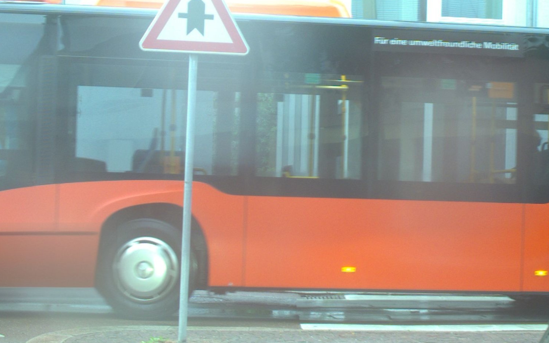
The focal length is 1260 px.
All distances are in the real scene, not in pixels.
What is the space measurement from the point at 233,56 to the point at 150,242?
2.54 meters

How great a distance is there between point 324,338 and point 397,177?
2.06 m

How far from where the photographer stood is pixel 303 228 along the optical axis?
1166 centimetres

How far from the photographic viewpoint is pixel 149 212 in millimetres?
11532

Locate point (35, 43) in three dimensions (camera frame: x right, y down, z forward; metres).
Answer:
(-2.14, -1.14, 11.36)

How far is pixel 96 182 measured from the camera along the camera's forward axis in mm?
11482

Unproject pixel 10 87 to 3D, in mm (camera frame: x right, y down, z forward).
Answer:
(-2356, -747, 11330)

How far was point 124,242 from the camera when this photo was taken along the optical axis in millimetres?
11721

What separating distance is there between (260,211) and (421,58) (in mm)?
2076

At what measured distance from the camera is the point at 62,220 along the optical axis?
1139 centimetres

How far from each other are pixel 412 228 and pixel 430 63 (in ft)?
5.11

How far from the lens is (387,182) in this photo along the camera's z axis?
11.8m

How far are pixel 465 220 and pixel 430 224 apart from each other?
335mm

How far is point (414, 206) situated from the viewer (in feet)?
38.7

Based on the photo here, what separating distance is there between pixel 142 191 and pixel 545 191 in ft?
12.4

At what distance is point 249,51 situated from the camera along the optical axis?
31.8ft

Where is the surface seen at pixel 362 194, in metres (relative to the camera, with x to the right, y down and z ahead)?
(0.82, 0.21, 11.77)

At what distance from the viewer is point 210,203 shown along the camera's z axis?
11.6 m
